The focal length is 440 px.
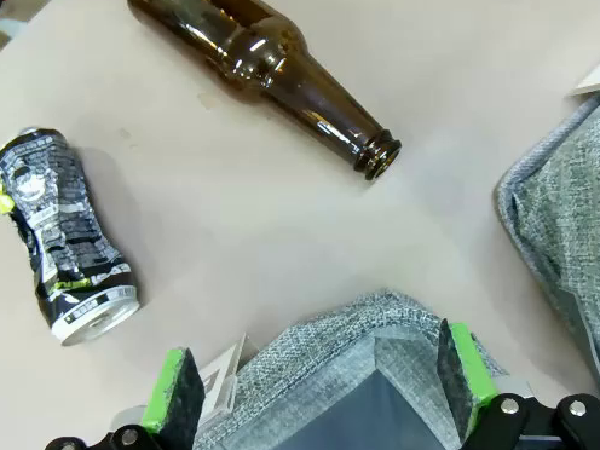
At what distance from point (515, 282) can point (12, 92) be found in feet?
1.273

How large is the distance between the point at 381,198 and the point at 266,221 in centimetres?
6.6

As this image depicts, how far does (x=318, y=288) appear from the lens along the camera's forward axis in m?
0.241

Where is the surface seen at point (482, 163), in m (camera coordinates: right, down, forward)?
(0.104, -0.035, 0.235)

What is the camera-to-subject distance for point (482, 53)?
24.1 cm

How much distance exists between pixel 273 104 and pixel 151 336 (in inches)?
6.11

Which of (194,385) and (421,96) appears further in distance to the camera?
(421,96)

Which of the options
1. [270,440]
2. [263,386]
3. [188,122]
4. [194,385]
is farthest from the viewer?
[188,122]

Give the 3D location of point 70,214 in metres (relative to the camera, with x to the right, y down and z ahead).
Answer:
(-0.136, -0.006, 0.237)

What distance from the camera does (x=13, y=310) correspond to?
271 millimetres

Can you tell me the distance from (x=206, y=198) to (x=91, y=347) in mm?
126

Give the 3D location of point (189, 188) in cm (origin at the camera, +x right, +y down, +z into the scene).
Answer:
(-6.7, -2.2, 25.8)

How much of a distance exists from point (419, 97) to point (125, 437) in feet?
0.748

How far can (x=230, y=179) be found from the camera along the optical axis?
255 mm

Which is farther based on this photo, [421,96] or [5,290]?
[5,290]

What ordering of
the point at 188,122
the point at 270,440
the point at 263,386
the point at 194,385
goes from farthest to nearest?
the point at 188,122 → the point at 270,440 → the point at 263,386 → the point at 194,385

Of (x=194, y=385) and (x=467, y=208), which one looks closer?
(x=194, y=385)

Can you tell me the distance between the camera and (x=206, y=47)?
22.1 centimetres

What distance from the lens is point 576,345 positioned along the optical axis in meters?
0.216

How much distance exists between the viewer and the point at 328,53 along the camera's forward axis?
25.5 centimetres

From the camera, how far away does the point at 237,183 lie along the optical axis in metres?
0.254

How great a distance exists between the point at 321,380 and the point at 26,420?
0.753ft

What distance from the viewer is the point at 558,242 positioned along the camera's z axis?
0.177m
